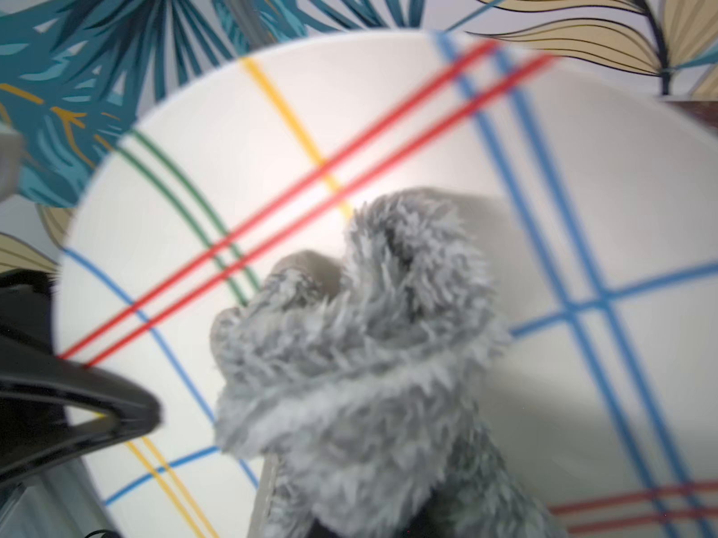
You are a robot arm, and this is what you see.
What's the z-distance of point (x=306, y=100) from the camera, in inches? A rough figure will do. 3
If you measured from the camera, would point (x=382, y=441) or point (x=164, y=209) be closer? point (x=382, y=441)
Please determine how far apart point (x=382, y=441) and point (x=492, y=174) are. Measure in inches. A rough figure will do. 2
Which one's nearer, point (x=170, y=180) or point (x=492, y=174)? point (x=492, y=174)
